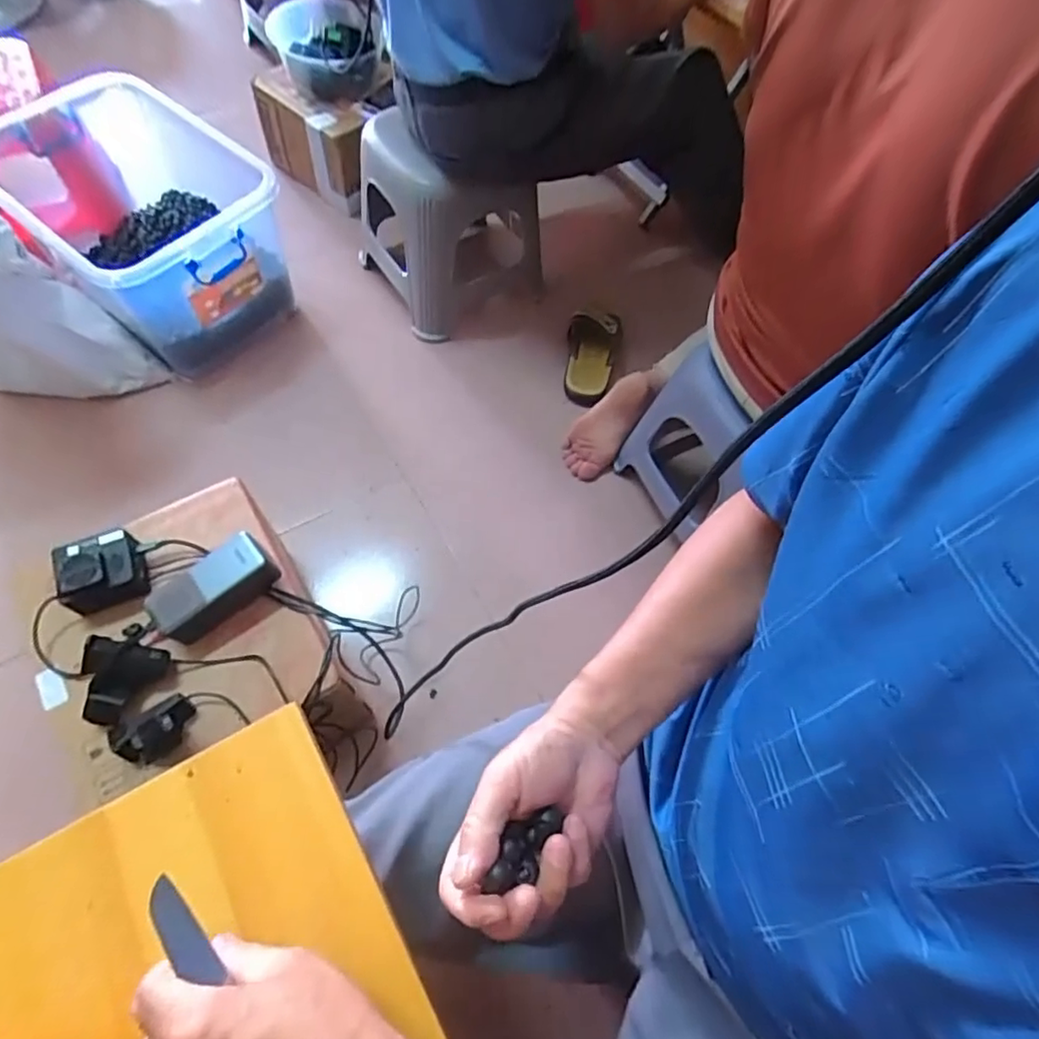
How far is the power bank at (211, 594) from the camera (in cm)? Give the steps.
Edge pixels: (154, 627), (267, 552)
Actual size ≈ 15.4 cm
Size in the image = √((267 − 154)² + (627 − 552)²) = 136 px
Focal length ≈ 600 px
Distance from the camera = focal length × actual size ÷ size in the image = 600 × 15.4 ÷ 136 = 67.9 cm
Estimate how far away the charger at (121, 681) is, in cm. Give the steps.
Edge pixels: (108, 637), (108, 727)
Actual size ≈ 9.4 cm
Size in the image = 727 − 637 = 90 px
Distance from the camera = focal length × actual size ÷ size in the image = 600 × 9.4 ÷ 90 = 62.7 cm
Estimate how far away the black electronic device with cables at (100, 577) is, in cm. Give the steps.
Edge pixels: (54, 585), (145, 556)
Actual size ≈ 10.8 cm
Size in the image = √((145 − 54)² + (585 − 556)²) = 96 px
Distance from the camera = focal length × actual size ÷ size in the image = 600 × 10.8 ÷ 96 = 67.5 cm
